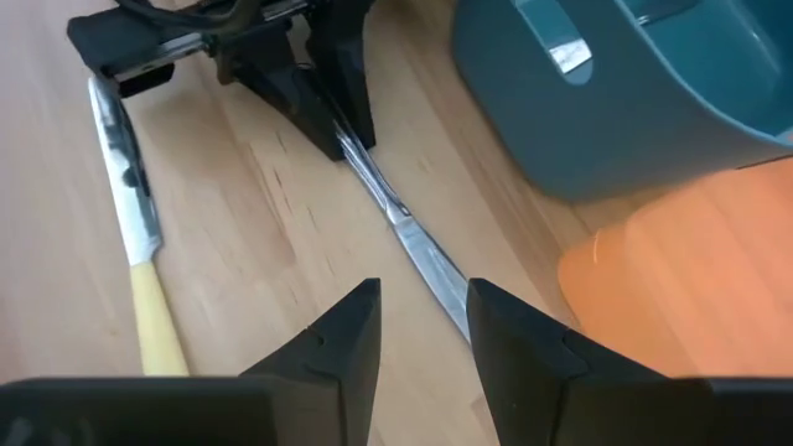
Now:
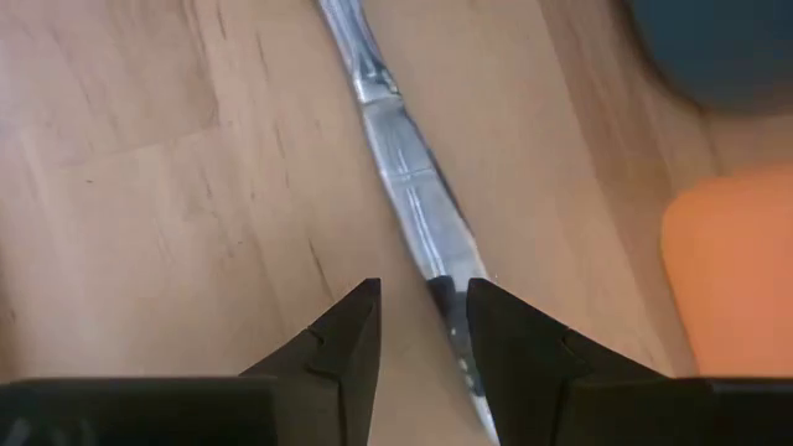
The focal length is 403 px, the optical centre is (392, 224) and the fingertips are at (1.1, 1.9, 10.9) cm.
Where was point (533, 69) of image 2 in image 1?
[466, 196]
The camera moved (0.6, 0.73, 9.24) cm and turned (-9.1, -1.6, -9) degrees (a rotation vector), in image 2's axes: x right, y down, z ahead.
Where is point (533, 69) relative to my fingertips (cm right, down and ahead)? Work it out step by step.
In image 1: (466, 196)
Lens distortion: small
With the camera's turn undone = (466, 196) rotated by (9.1, 1.6, 9) degrees = (488, 144)
Disparity in y = 144 - 69 = 75 px
Pixels from centre = 144 - 224 = -80 px
Depth = (focal length × move down - pixels from centre × move ahead) / disparity = (403 × 0.73 - (-80) × 9.24) / 75 = (294.19 - (-739.2)) / 75 = 1033.39 / 75 = 13.8 cm
Right of the camera = (x - centre x) × depth / focal length = (533 - 392) × 13.8 / 403 = 4.8 cm
Down from the camera = (y - centre y) × depth / focal length = (69 - 224) × 13.8 / 403 = -5.3 cm
From the fingertips = (right, down, depth) - fingertips = (4.8, -5.3, 13.8) - (1.1, 1.9, 10.9) = (3.7, -7.2, 2.9) cm
Between the fingers? no
